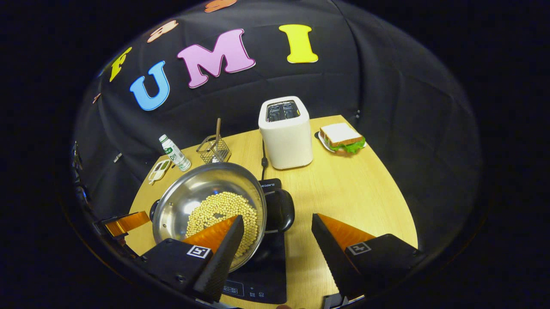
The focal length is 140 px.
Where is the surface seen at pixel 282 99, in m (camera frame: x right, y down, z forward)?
(0.024, -0.229, 0.436)

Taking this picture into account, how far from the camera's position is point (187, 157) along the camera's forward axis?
0.62 meters

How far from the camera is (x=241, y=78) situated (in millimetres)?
553

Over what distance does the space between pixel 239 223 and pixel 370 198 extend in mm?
290

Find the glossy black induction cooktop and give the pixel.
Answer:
[262, 274]

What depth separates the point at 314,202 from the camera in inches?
11.57

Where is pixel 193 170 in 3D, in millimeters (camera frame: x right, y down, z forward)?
(-196, 34, 289)

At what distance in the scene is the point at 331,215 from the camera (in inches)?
10.13

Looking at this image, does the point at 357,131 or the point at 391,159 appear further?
the point at 357,131

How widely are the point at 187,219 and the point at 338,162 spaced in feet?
1.42

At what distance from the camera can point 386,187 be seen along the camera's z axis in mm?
253

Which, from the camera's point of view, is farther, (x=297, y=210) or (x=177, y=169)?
(x=177, y=169)

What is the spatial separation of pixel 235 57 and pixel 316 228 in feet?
2.42

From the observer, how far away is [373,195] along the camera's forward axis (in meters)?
0.25

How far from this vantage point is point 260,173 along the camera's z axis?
0.41m

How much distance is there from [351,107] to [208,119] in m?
0.87

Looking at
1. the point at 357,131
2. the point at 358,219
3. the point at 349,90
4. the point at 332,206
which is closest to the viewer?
the point at 358,219

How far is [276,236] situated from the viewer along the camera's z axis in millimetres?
215
